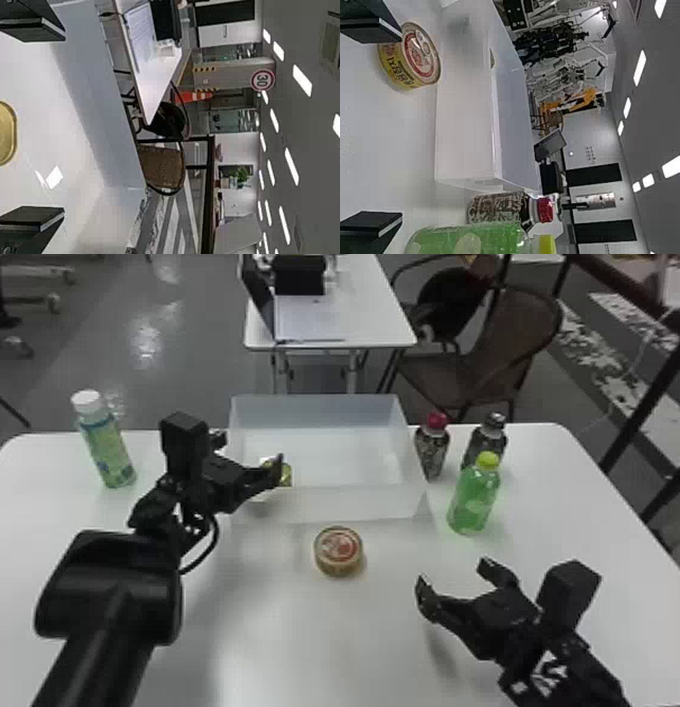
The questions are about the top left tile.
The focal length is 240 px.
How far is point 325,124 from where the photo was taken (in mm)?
3937

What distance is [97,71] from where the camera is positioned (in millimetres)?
362

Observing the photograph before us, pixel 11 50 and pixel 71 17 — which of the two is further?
pixel 71 17

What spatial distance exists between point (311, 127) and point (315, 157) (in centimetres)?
57.9

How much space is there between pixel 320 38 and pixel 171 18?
3.80 metres

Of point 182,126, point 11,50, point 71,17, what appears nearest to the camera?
point 11,50

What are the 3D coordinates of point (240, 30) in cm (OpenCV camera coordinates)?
(257.9, -352.7, 868.8)

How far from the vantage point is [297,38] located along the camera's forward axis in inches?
196.16

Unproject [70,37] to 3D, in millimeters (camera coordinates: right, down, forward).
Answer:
(-140, -126, 343)

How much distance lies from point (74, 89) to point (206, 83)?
6.10 metres

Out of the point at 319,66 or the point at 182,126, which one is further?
the point at 319,66

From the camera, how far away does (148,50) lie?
1176 millimetres

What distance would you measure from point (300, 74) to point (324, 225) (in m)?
2.96

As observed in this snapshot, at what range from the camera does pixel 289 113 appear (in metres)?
5.71

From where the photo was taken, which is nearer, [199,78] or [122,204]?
[122,204]

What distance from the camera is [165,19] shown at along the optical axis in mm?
1235

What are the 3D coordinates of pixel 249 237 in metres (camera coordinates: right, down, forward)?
(0.390, 0.544, 1.173)

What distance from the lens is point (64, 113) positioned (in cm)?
37.8

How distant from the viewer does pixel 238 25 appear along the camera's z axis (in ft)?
28.38

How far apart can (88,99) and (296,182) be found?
19.924ft

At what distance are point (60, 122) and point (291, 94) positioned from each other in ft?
19.93

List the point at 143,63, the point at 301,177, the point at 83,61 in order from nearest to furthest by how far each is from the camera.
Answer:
the point at 83,61 < the point at 143,63 < the point at 301,177

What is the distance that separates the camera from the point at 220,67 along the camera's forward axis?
239.75 inches
